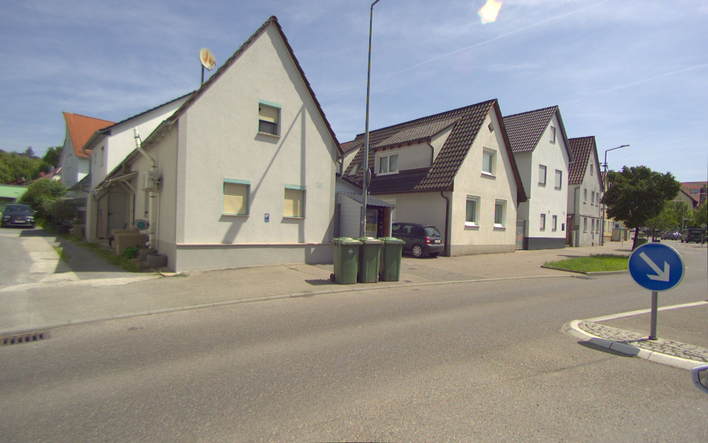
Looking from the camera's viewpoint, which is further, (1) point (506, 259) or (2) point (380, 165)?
(2) point (380, 165)

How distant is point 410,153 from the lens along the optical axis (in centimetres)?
1880

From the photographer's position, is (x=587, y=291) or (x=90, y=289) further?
(x=587, y=291)

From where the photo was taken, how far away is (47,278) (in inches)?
297

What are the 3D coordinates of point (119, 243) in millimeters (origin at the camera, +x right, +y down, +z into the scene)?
(-7666, 598, 11735)

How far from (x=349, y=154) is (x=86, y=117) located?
105ft

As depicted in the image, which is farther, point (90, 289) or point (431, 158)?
point (431, 158)

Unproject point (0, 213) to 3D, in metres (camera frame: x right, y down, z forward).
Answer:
(-25.66, -0.76, 26.15)

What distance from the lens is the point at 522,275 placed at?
409 inches

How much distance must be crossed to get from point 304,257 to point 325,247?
873 mm

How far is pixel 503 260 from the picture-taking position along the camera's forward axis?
1407cm

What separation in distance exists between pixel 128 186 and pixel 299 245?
9585 mm

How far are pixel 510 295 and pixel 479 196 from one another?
11.4 metres

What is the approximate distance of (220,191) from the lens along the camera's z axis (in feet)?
32.8

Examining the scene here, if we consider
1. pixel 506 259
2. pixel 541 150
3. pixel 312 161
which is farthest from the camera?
pixel 541 150

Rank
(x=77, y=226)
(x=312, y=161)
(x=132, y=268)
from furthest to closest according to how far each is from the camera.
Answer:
(x=77, y=226)
(x=312, y=161)
(x=132, y=268)

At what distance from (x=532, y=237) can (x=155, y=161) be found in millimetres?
21165

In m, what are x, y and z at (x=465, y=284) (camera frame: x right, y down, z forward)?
(2.65, 1.41, 8.87)

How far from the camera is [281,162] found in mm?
11073

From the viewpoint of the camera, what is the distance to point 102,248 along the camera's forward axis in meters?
12.1

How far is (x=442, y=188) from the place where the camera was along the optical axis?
55.6ft

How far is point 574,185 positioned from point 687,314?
25587mm

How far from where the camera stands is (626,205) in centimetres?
1803
